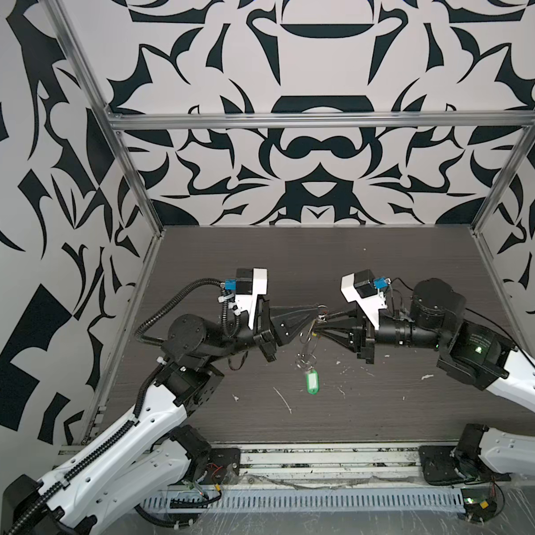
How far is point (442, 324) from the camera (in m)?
0.476
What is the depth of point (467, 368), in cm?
47.0
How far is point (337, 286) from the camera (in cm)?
49.7
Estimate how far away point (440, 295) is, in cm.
46.2
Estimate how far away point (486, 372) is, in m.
0.459
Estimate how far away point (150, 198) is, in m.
1.180
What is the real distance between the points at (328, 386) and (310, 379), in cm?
23.8
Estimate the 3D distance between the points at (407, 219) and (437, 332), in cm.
82.7
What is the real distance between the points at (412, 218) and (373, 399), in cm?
69.6
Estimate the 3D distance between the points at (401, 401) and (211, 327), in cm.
57.5
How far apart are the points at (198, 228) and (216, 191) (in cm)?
19.9
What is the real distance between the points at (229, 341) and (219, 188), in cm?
73.2
